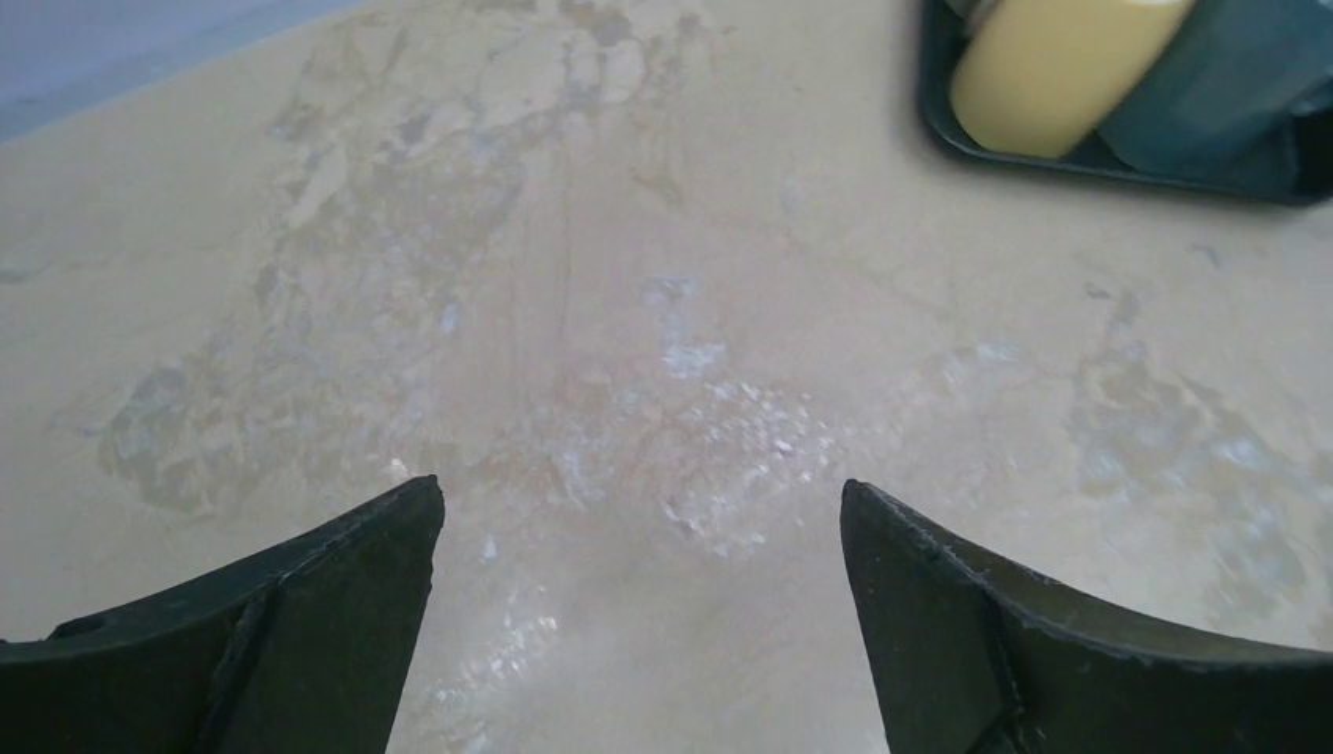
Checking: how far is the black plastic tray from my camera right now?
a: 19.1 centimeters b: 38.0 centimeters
b
